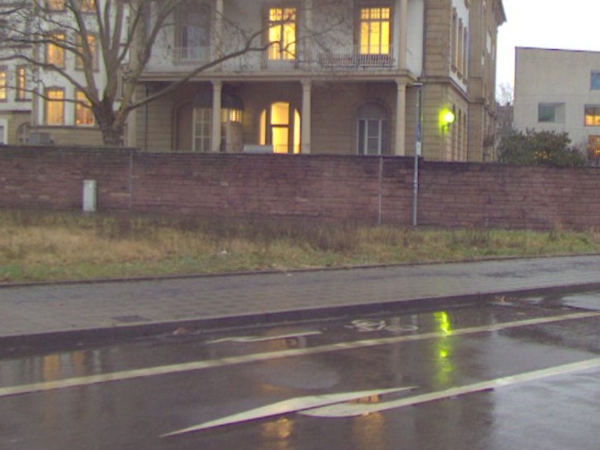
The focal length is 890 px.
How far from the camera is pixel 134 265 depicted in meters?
13.3

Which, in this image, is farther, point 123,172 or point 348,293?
point 123,172

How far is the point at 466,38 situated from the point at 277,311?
43.2m

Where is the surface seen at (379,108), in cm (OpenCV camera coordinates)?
(395, -551, 4316)

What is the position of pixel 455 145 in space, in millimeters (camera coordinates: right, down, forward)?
(8132, -4022, 46016)

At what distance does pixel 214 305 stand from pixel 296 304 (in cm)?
110

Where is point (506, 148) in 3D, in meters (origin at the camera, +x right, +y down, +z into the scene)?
(7.17, -2.55, 30.50)

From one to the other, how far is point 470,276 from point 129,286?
5.99 metres

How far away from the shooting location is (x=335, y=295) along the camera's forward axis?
11.9m

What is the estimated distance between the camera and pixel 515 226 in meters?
25.4

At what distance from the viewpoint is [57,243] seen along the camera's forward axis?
15.2m

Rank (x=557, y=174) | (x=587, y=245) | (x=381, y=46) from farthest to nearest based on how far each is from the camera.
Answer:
(x=381, y=46)
(x=557, y=174)
(x=587, y=245)

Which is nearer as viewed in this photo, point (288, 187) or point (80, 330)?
point (80, 330)

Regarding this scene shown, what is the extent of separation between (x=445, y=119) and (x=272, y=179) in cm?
1405

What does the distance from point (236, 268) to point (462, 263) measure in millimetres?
4736

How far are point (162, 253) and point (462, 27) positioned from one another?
1458 inches

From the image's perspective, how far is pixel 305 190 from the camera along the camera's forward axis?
3065 centimetres

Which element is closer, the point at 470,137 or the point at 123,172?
the point at 123,172

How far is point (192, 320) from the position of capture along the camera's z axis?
32.6ft

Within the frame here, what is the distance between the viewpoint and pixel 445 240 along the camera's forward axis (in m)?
19.6

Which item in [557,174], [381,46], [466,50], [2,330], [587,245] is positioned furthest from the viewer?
[466,50]

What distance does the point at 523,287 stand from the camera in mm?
13824

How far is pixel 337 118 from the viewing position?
43.3m
